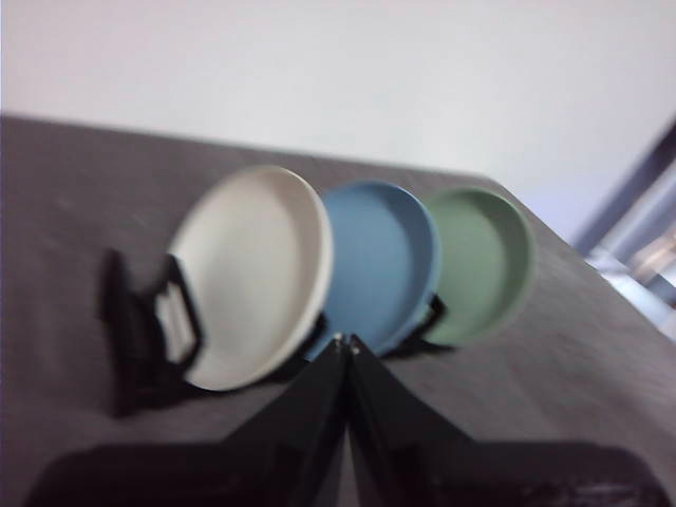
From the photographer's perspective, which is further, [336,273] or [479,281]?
[479,281]

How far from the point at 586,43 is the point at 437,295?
0.790 m

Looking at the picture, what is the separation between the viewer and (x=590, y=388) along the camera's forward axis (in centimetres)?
68.2

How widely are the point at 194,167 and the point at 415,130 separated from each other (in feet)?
1.634

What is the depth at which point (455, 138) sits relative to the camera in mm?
1095

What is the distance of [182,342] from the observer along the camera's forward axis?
1.473 ft

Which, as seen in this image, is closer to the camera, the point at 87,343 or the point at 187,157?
the point at 87,343

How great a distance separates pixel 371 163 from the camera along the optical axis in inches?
40.27

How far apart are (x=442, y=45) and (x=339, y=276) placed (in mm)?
586

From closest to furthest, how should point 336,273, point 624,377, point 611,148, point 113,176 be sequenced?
point 336,273 < point 113,176 < point 624,377 < point 611,148

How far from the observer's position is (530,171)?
1299 millimetres

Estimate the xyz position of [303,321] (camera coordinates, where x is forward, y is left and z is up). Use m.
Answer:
(0.372, 0.033, -0.053)

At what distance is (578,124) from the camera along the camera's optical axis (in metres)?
1.244

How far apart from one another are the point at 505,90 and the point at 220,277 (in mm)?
832

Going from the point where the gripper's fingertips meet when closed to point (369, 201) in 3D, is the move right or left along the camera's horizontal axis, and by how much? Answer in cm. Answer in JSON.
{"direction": "right", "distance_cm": 2.6}

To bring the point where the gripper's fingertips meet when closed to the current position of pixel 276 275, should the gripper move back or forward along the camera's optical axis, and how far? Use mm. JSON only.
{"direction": "forward", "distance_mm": 297}

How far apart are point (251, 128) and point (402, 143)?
34.6 cm

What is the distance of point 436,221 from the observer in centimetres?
63.2

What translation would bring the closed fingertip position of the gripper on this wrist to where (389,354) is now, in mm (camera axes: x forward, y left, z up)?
(429, -51, -91)

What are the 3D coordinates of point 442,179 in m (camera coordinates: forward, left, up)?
(1.111, -0.222, 0.174)

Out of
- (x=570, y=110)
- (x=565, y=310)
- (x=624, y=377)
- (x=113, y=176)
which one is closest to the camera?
(x=113, y=176)

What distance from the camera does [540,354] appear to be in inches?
27.56

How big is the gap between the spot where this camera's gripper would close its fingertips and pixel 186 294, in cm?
31.8

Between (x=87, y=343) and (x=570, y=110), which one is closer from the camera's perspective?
(x=87, y=343)

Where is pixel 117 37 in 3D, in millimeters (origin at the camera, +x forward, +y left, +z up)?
(656, 310, 295)

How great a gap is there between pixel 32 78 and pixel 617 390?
3.033ft

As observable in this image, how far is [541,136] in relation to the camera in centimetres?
121.0
